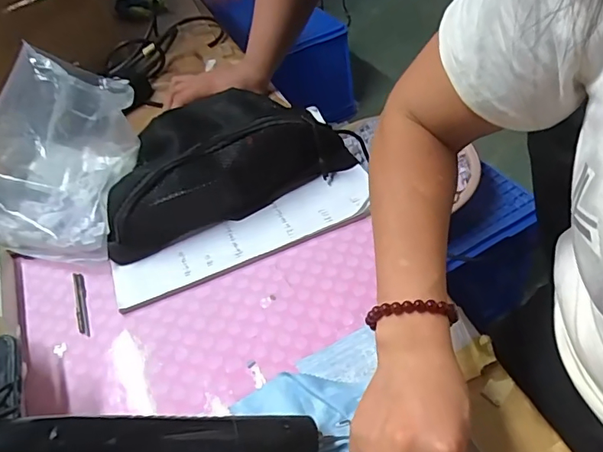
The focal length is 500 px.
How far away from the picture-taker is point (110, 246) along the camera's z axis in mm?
549

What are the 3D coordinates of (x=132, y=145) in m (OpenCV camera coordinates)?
(-0.197, -0.095, 0.603)

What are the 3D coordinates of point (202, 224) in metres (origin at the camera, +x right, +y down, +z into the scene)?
(-0.108, -0.001, 0.566)

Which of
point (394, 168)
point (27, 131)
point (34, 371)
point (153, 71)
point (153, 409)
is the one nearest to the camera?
point (394, 168)

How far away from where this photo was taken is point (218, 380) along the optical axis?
443mm

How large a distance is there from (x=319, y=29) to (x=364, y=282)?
1597mm

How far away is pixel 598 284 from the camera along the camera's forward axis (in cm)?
23.4

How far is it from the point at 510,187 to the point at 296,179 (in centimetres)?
69.8

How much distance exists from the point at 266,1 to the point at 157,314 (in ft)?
1.42

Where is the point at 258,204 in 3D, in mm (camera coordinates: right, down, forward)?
(-48, -25, 576)

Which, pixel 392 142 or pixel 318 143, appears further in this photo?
pixel 318 143

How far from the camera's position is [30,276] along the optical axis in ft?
1.95

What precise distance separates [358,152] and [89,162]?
1.934ft

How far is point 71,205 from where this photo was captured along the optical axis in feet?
2.03

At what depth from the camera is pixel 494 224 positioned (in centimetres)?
102.6

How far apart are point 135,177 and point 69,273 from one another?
0.13 meters

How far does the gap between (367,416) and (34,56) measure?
0.58 m

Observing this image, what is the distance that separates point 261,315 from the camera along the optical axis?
48.1 centimetres

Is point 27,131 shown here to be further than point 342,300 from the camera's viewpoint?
Yes

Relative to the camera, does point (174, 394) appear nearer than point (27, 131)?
Yes

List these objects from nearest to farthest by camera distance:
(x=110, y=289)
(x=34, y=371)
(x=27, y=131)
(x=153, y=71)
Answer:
(x=34, y=371)
(x=110, y=289)
(x=27, y=131)
(x=153, y=71)

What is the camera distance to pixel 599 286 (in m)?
0.23

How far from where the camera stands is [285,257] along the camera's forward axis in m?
0.52
